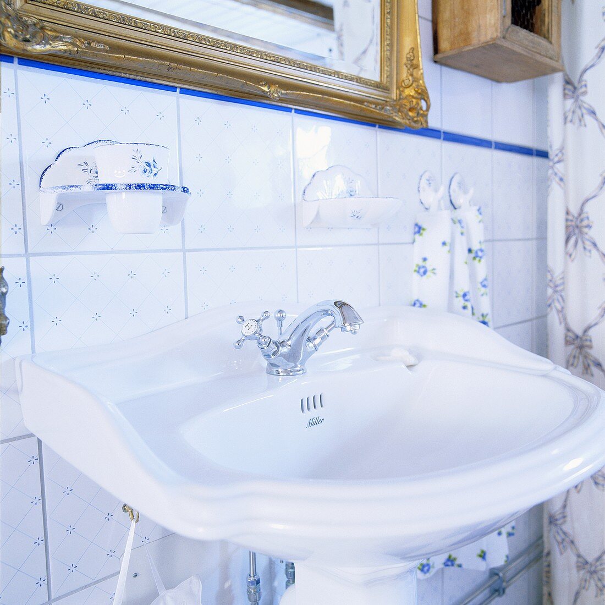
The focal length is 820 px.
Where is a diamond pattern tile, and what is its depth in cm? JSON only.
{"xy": [81, 125], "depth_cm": 93.2}
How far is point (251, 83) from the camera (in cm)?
104.9
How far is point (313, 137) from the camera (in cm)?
115.5
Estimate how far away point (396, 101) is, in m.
1.252
